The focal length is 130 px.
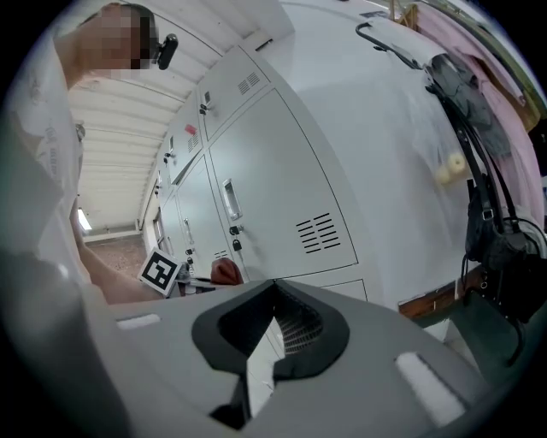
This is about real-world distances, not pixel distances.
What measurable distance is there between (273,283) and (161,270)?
0.701 ft

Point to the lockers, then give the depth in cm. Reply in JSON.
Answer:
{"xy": [273, 197], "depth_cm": 26.0}

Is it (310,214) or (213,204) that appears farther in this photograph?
(213,204)

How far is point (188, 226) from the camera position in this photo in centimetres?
45.5

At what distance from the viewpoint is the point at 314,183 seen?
0.713ft

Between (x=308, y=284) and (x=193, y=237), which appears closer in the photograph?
(x=308, y=284)

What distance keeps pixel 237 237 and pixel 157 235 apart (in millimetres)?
3546

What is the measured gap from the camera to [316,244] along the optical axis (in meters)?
0.23

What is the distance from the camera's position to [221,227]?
34.8cm

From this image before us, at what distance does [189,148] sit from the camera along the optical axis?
41.1 cm

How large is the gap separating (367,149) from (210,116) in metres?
0.47

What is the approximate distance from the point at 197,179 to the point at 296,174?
35.5cm

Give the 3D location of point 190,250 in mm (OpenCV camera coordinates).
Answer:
(-326, 124, 439)

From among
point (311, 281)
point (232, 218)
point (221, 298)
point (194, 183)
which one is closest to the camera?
point (221, 298)

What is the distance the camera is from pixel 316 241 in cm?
22.6

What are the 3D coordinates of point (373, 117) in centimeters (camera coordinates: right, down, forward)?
(16.8, -17.1, 15.3)

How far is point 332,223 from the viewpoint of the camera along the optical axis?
20.9 cm

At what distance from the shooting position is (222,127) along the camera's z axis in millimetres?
321
